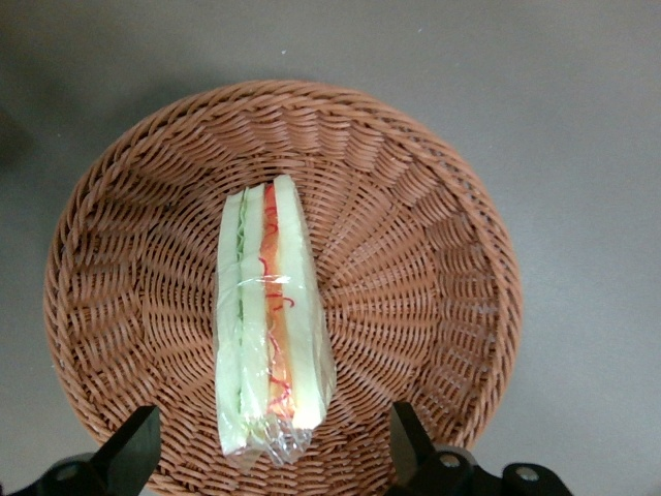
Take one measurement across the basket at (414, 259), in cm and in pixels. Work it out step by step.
Actual span: about 28.4 cm
Edge pixels: (44, 288), (520, 288)
Span in the image = 520 - 44 = 476 px
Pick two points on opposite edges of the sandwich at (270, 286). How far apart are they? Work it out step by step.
Actual span: about 15.7 cm
Edge pixels: (266, 185), (279, 466)
Span in the image = sqrt((279 - 266)^2 + (466 - 185)^2) = 281 px
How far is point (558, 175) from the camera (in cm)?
28.5
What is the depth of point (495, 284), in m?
0.242
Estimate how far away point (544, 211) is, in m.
0.291
